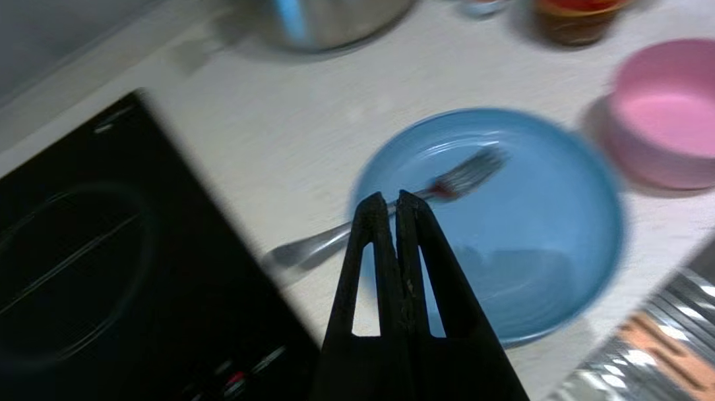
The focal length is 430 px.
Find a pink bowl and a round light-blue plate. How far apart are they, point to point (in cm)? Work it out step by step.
Pink bowl: at (687, 114), depth ~ 33.8 cm
Round light-blue plate: at (522, 244), depth ~ 32.3 cm
Difference in the image plane ~ 17.4 cm
Depth difference = 33.8 - 32.3 = 1.5 cm
Distance = sqrt(difference in the image plane**2 + depth difference**2) = sqrt(17.4**2 + 1.5**2) = 17.5 cm
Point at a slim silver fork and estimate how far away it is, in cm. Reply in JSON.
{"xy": [456, 176], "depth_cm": 36.5}
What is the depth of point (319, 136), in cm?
43.2
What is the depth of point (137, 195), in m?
0.438
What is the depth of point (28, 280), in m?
0.417
